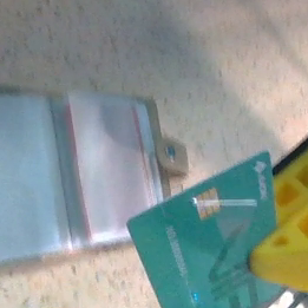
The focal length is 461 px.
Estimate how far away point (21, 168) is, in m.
0.26
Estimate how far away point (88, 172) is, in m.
0.29
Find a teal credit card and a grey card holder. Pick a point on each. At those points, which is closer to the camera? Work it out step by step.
Teal credit card: at (206, 267), depth ≈ 17.3 cm
Grey card holder: at (38, 176), depth ≈ 26.7 cm
Depths: 17.3 < 26.7
Closer: teal credit card
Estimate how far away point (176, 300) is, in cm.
17.4
